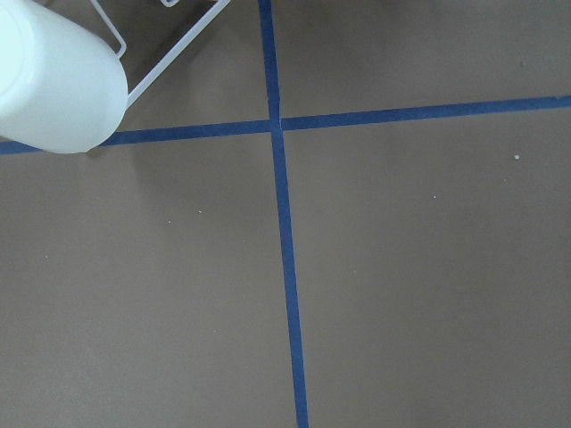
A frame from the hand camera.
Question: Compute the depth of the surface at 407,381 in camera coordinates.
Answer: about 36 centimeters

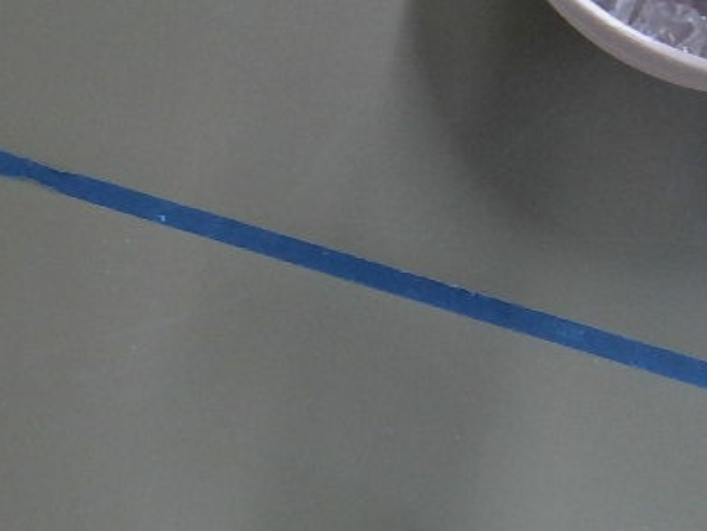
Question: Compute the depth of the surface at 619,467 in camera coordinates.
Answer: about 31 centimeters

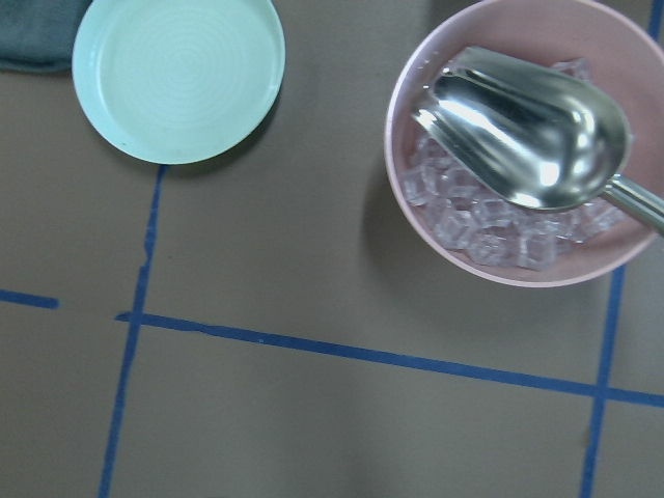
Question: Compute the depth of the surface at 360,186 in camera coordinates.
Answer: about 42 centimeters

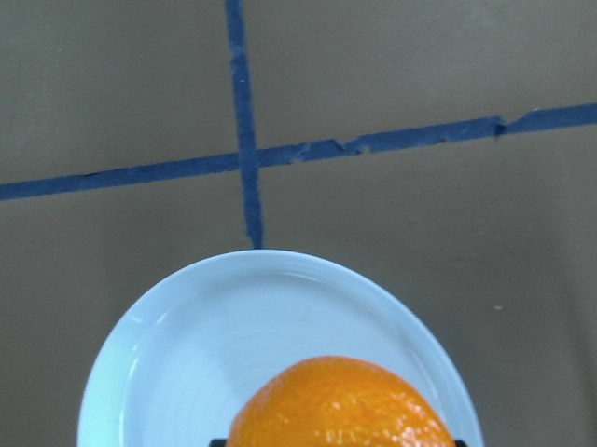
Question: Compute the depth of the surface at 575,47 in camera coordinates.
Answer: about 20 centimeters

